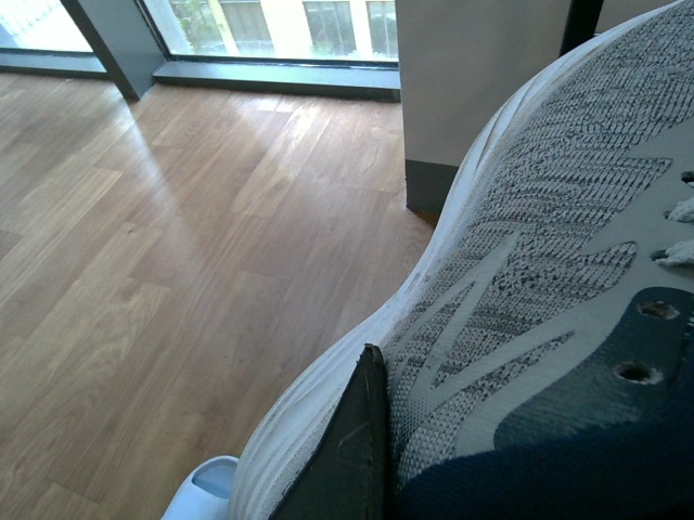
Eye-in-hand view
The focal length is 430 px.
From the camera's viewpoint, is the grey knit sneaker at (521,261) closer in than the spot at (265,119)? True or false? True.
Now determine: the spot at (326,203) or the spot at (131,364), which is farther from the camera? The spot at (326,203), I'd say.
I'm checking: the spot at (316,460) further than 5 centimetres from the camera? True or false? True.
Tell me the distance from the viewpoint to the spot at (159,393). The camera is 68.7 centimetres from the spot at (159,393).
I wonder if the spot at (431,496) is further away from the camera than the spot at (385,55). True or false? False.
